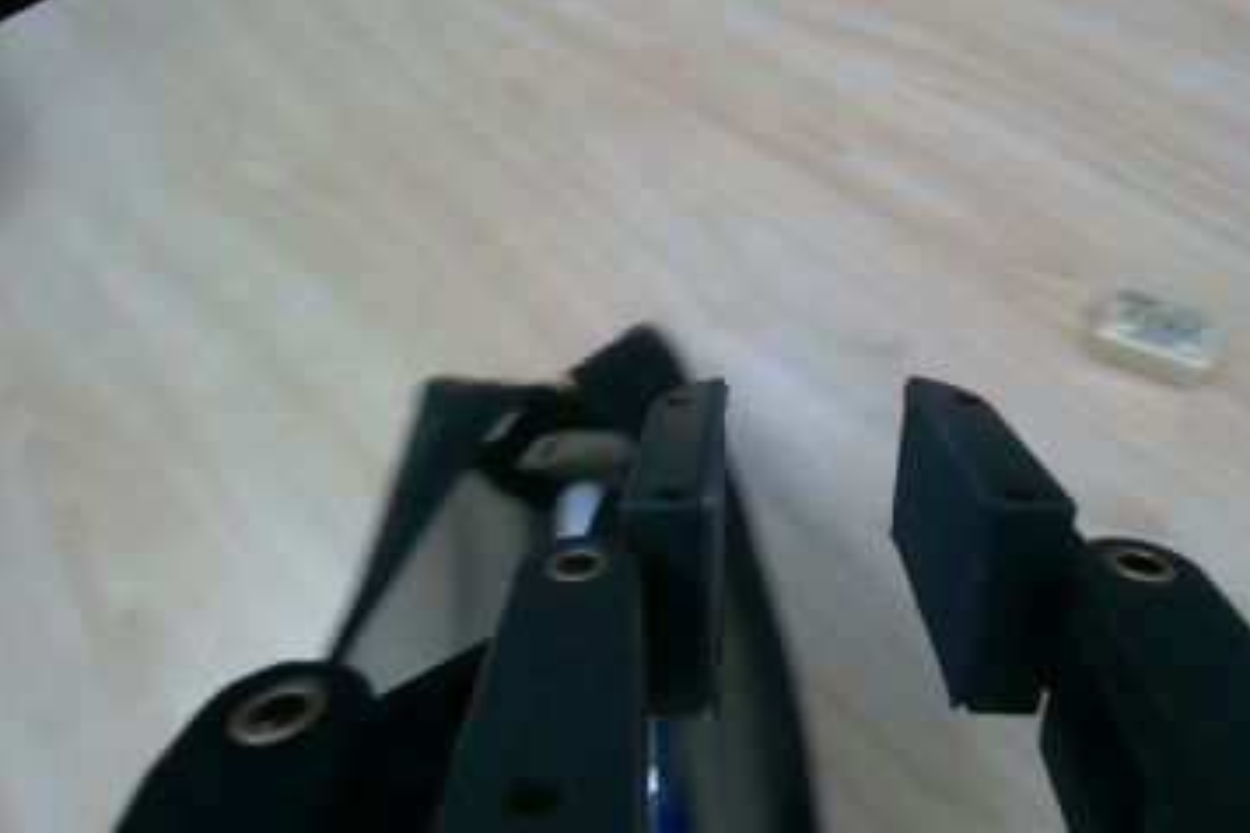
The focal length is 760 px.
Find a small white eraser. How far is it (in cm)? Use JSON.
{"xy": [1157, 334], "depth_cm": 22.9}
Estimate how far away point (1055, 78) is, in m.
0.304
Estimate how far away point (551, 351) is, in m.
0.261
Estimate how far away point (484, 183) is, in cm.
30.5
